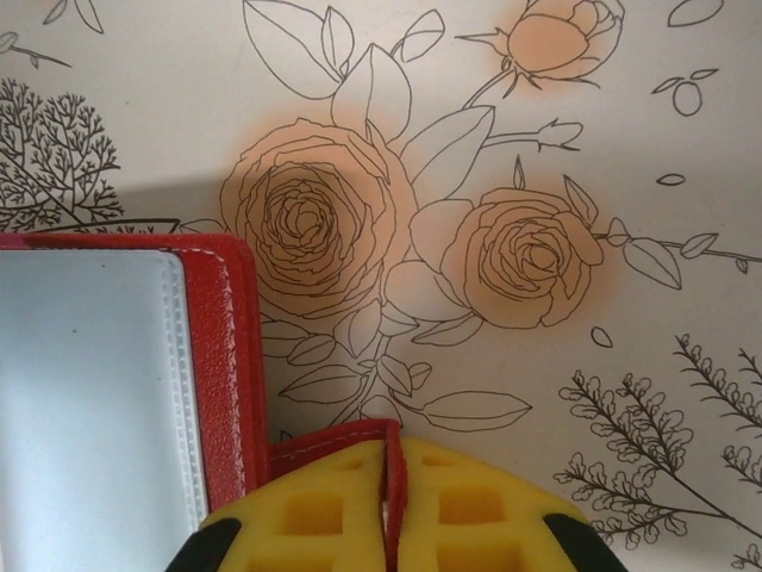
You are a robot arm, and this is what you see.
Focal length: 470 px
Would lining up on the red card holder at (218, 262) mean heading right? Nope.
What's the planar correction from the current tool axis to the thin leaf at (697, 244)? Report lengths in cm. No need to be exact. 5 to the right and 4 up
